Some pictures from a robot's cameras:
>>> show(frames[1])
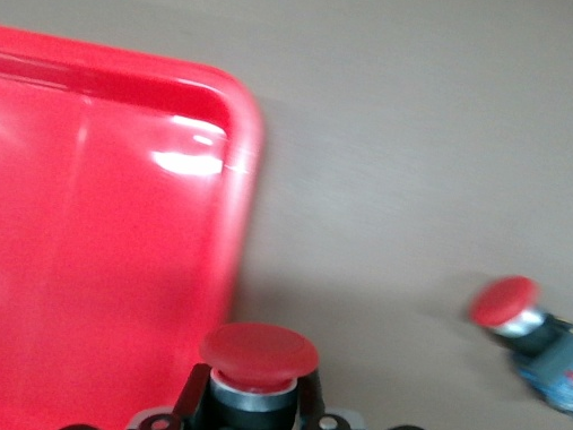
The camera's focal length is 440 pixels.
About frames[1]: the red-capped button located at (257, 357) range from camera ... 13.4 cm
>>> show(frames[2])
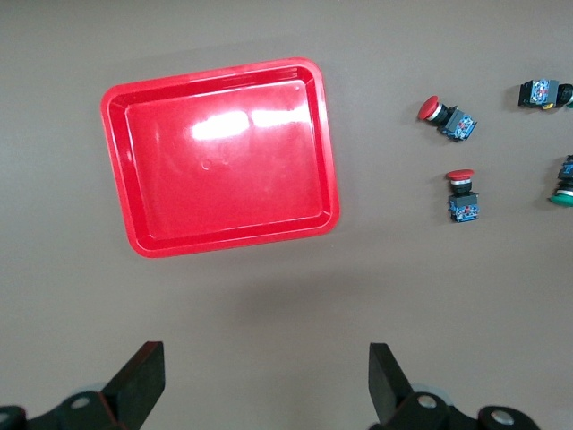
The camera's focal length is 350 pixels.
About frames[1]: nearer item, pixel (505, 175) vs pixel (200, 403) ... pixel (200, 403)
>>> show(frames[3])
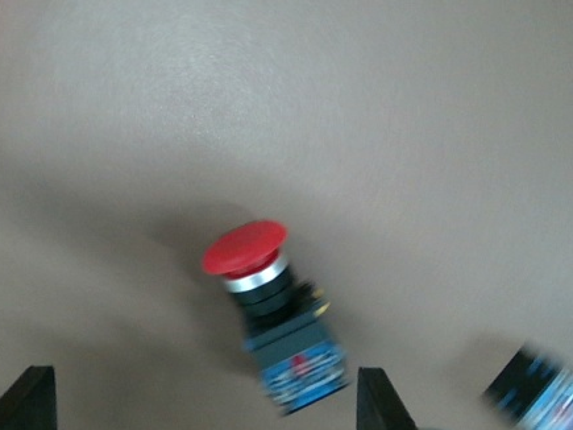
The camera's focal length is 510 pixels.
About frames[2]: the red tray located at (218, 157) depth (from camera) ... 54.6 cm
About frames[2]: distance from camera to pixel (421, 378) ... 60.1 cm
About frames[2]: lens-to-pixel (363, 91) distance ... 53.3 cm
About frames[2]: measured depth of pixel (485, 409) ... 10.0 cm
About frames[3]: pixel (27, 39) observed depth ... 20.6 cm
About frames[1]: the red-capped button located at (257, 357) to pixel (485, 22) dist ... 25.0 cm
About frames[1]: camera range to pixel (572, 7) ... 27.1 cm
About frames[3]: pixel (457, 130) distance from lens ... 24.6 cm
